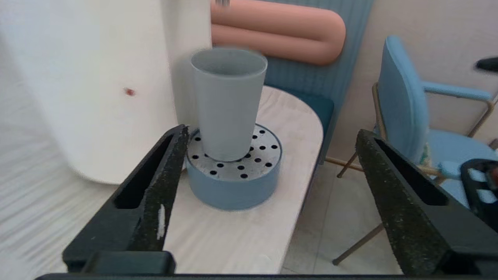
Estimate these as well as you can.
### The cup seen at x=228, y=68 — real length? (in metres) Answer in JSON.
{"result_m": 0.131}

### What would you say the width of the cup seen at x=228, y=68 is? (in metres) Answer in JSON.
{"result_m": 0.066}

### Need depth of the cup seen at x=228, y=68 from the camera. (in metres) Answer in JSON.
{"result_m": 0.299}

